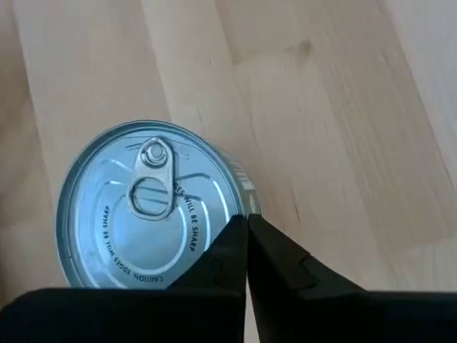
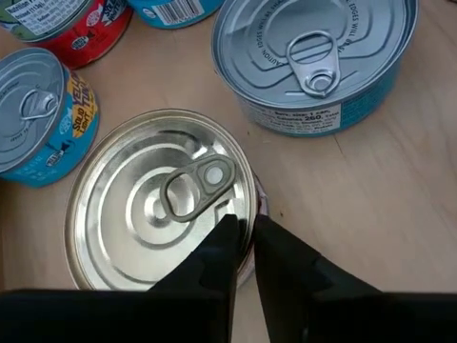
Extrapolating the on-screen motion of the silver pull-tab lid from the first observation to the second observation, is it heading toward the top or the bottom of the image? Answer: The top
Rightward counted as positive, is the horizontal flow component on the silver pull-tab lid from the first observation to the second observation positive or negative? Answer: Positive
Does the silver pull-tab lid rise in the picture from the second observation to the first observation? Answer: No
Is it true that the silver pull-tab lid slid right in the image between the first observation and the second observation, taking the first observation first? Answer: Yes
